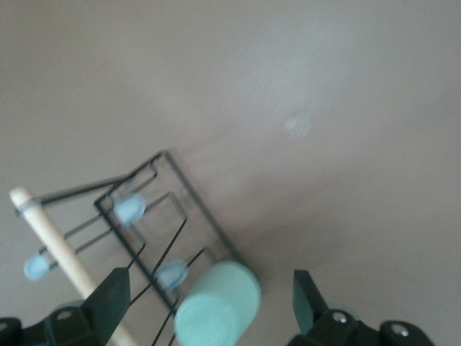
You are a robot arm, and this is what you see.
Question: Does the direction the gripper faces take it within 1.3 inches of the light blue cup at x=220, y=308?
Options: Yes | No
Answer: No

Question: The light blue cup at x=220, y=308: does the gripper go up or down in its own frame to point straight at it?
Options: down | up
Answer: down

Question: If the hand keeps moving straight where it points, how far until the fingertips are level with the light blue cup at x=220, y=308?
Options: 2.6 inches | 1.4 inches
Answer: 2.6 inches

